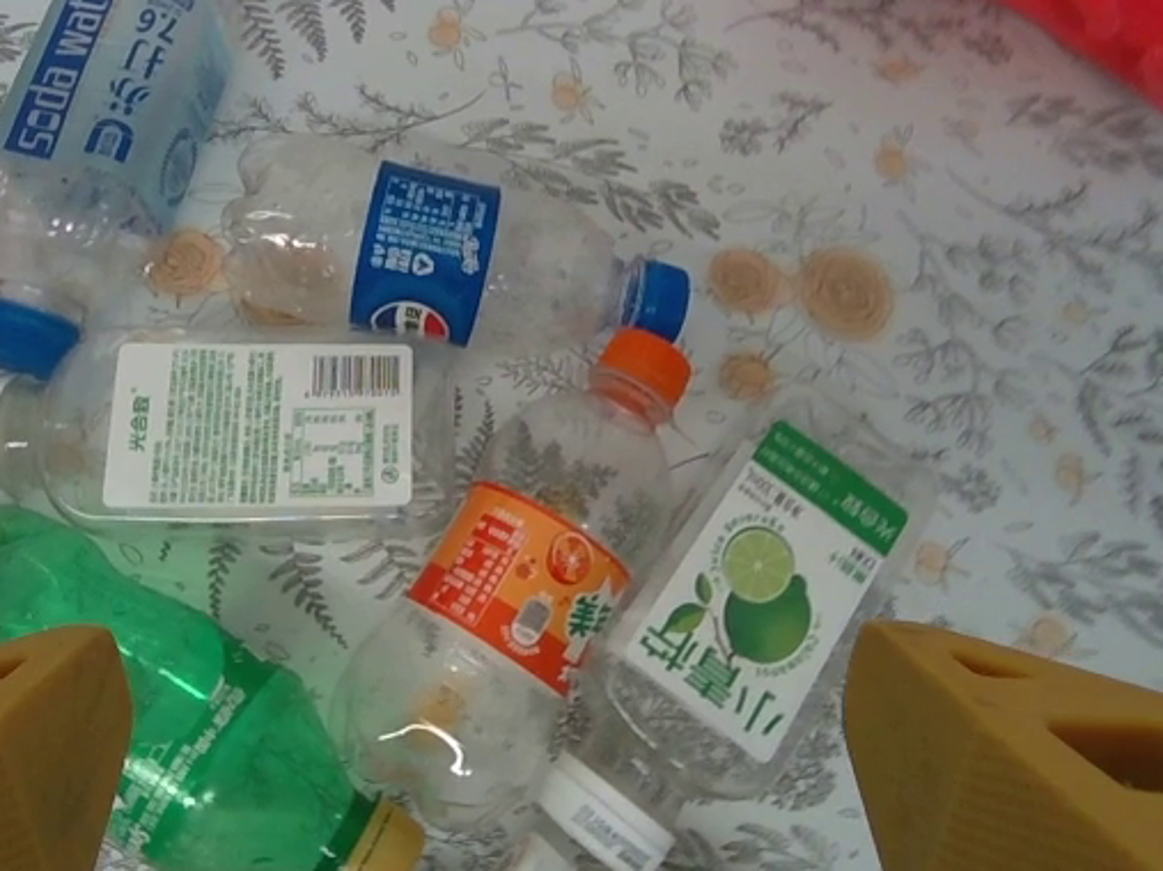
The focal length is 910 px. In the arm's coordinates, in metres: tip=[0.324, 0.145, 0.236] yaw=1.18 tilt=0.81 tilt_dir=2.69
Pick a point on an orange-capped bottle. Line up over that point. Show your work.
Orange-capped bottle: pixel (514, 608)
Where the gripper would land: (447, 670)
Error right in the picture: about 0.019 m
Error up in the picture: about 0.017 m
Picture right, in the arm's axes = (cos(yaw), sin(yaw)) = (cos(1.18), sin(1.18)) = (0.381, 0.925)
Picture up, in the arm's axes = (-sin(yaw), cos(yaw)) = (-0.925, 0.381)
Move = error right * picture right + error up * picture up = 0.019 * (0.381, 0.925) + 0.017 * (-0.925, 0.381) = (-0.008, 0.024) m
New position = tip + move = (0.324, 0.145) + (-0.008, 0.024) = (0.316, 0.169) m
Length of the move = sqrt((-0.008)^2 + 0.024^2) = 0.025 m
Lined up already (within 0.02 m)? 0.025 >= 0.02, so no
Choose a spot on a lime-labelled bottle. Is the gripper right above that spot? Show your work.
Lime-labelled bottle: pixel (755, 597)
Where the gripper would land: (447, 670)
Error right in the picture: about 0.095 m
Error up in the picture: about 0.021 m
Picture right, in the arm's axes = (cos(yaw), sin(yaw)) = (cos(1.18), sin(1.18)) = (0.381, 0.925)
Picture up, in the arm's axes = (-sin(yaw), cos(yaw)) = (-0.925, 0.381)
Move = error right * picture right + error up * picture up = 0.095 * (0.381, 0.925) + 0.021 * (-0.925, 0.381) = (0.017, 0.096) m
New position = tip + move = (0.324, 0.145) + (0.017, 0.096) = (0.341, 0.241) m
Length of the move = sqrt(0.017^2 + 0.096^2) = 0.097 m
Lined up (within 0.02 m)? 0.097 >= 0.02, so no
